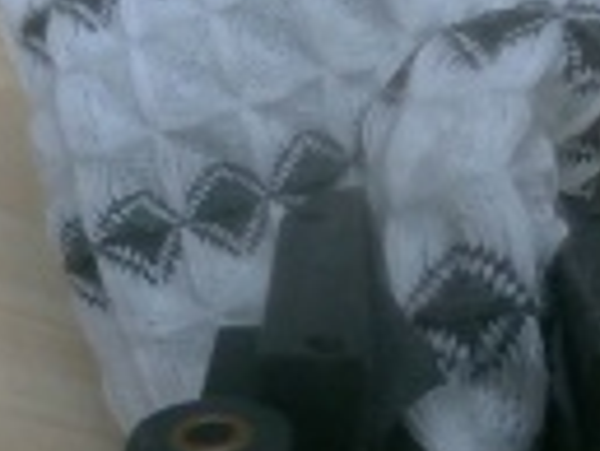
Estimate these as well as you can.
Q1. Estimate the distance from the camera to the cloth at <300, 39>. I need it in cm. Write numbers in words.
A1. Ten centimetres

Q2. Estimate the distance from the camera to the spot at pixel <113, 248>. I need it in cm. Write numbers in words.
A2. Ten centimetres

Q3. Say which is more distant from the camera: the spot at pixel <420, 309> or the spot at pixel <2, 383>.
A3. The spot at pixel <2, 383>

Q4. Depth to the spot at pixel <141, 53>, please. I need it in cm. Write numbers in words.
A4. Eleven centimetres

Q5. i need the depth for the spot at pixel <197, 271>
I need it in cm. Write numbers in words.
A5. Ten centimetres

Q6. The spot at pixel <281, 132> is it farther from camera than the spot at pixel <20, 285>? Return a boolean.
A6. False

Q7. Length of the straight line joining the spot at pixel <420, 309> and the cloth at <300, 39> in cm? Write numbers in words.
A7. Three centimetres

